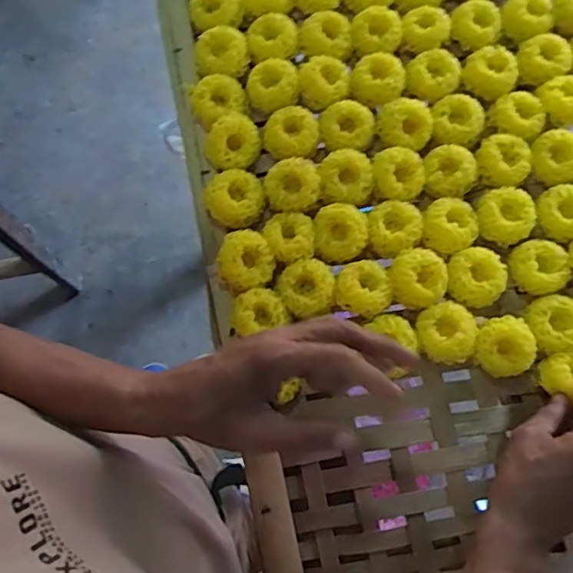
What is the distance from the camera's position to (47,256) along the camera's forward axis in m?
1.138

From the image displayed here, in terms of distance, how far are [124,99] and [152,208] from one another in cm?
31.9

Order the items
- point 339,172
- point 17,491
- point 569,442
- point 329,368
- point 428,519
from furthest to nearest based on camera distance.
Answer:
1. point 339,172
2. point 428,519
3. point 569,442
4. point 329,368
5. point 17,491

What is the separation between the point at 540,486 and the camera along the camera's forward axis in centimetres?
40.3

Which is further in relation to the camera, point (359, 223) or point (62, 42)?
point (62, 42)

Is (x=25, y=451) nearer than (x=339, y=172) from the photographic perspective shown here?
Yes

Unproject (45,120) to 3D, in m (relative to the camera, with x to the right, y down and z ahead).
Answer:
(-0.618, -0.427, 1.437)

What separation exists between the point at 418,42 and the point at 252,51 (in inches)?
6.36

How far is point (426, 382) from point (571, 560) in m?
0.183

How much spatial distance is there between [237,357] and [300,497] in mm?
191

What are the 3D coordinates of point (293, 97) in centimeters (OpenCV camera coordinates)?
(0.6, -17.7, 52.4)

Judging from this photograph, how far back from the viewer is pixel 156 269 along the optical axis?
142.7 cm

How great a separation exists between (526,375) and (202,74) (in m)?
0.404

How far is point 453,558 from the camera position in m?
0.461

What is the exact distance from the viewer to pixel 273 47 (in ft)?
1.741

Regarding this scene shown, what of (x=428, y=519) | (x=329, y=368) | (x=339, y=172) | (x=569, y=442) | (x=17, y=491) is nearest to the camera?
(x=17, y=491)

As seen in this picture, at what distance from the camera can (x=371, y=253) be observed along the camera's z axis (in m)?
0.505

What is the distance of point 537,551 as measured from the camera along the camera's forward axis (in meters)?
0.399

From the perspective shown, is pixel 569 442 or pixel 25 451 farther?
pixel 569 442

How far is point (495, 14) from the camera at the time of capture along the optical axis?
0.544 metres

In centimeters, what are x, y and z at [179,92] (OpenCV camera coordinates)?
(-10.3, -18.6, 53.7)

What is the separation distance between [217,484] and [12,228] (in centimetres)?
64.3

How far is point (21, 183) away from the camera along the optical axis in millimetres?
1399
